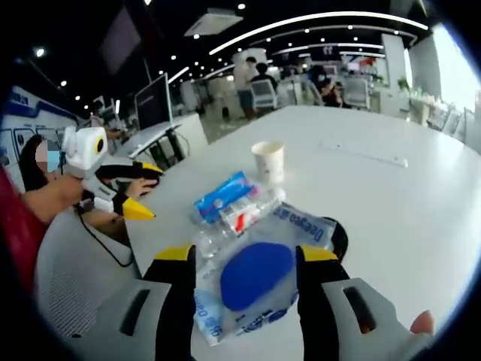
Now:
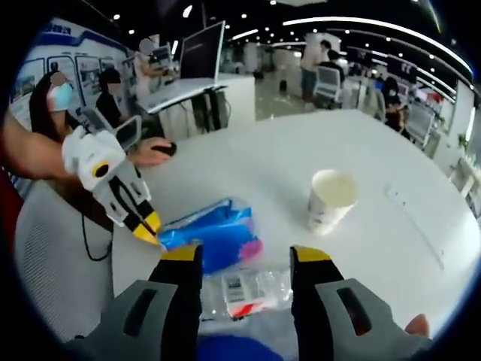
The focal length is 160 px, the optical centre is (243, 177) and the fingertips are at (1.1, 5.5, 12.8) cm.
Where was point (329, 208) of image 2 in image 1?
[267, 157]
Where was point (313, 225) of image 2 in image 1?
[265, 176]
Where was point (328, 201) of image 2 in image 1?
[264, 154]
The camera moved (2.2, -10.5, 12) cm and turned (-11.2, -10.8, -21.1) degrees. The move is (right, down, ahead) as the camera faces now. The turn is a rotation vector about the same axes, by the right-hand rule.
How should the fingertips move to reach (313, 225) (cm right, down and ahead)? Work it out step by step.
Same point in image 1: (265, 176)
Lens distortion: too large to triangulate
Depth ≈ 21.4 cm
Right of the camera ≈ 10.3 cm
Down from the camera ≈ 7.1 cm
From the fingertips = (right, down, depth) - fingertips = (10.3, 7.1, 21.4) - (1.1, 5.5, 12.8) = (9.2, 1.6, 8.6) cm
Between the fingers? no
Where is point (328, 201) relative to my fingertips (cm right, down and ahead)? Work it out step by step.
Same point in image 1: (264, 154)
Lens distortion: significant, but it mostly cancels in the depth
With the camera's turn undone = (264, 154) rotated by (11.2, 10.8, 21.1) degrees = (311, 135)
Parallax in y = 135 - 201 = -66 px
Pixels from centre = 135 - 177 = -42 px
Depth = (focal length · move down - pixels from centre · move ahead) / parallax = (160 · (-10.5) - (-42) · 12) / (-66) = (-1680 - (-504)) / (-66) = -1176 / (-66) = 17.8 cm
Right of the camera ≈ 10.5 cm
Down from the camera ≈ 3.0 cm
From the fingertips = (right, down, depth) - fingertips = (10.5, 3.0, 17.8) - (1.1, 5.5, 12.8) = (9.4, -2.5, 5.0) cm
Between the fingers? no
